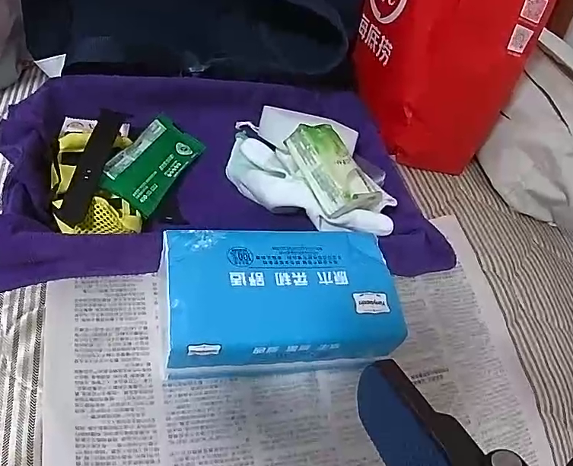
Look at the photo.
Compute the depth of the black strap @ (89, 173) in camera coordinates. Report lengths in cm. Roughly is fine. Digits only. 33
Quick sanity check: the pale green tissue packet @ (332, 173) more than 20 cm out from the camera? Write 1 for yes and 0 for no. 1
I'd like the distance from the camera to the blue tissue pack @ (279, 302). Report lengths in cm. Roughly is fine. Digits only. 28
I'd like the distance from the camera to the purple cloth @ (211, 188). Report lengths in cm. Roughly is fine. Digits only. 40
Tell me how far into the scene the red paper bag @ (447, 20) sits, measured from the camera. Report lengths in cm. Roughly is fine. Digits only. 38
